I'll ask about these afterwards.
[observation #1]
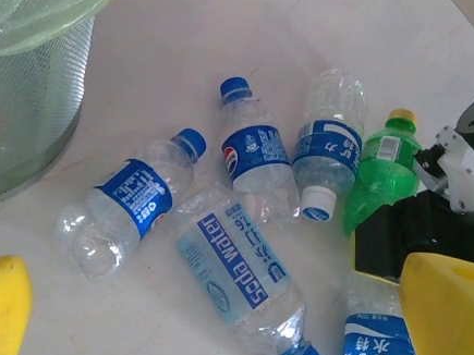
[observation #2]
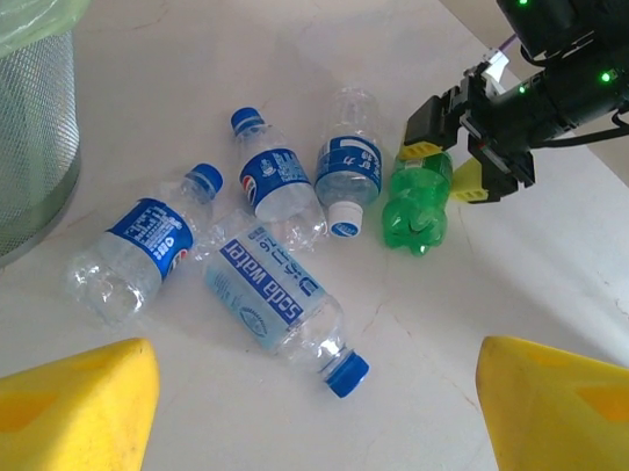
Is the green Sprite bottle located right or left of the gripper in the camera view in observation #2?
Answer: right
